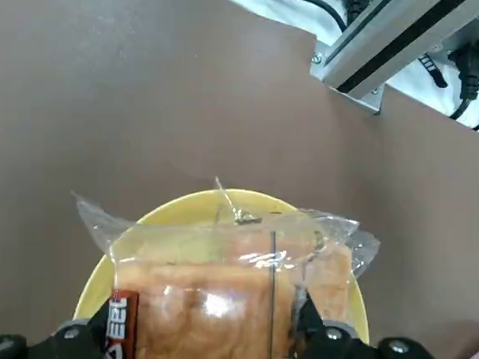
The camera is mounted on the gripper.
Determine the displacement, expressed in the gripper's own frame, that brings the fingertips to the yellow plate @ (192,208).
left 17 mm, up 33 mm and forward 49 mm
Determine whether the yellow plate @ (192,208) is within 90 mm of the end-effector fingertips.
yes
